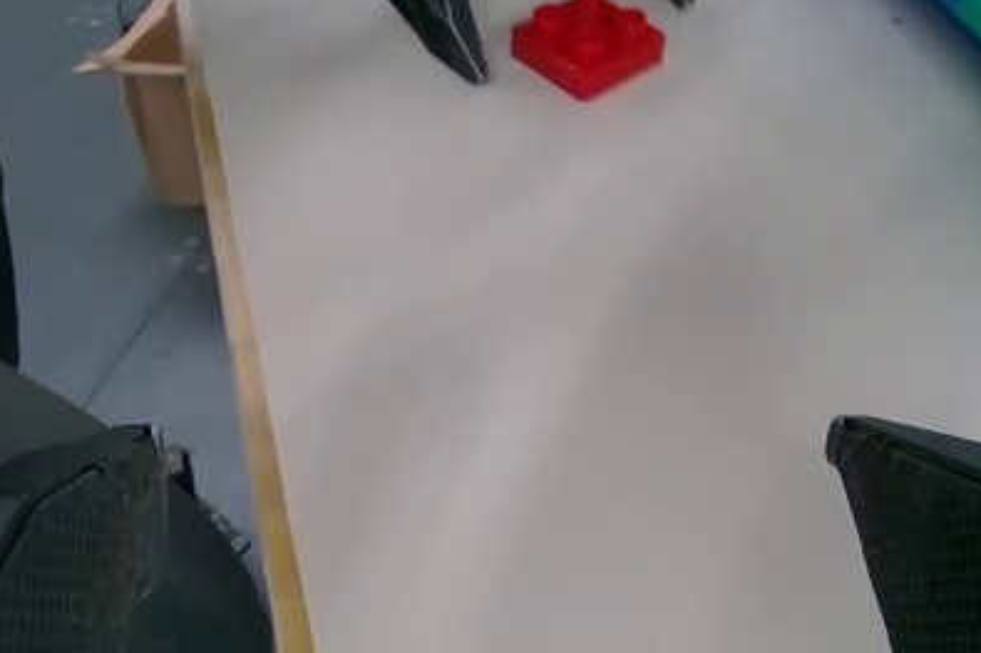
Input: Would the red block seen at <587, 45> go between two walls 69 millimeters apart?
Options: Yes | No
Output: Yes
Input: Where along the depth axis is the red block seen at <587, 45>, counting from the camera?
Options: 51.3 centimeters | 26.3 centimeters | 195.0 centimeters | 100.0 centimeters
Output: 26.3 centimeters
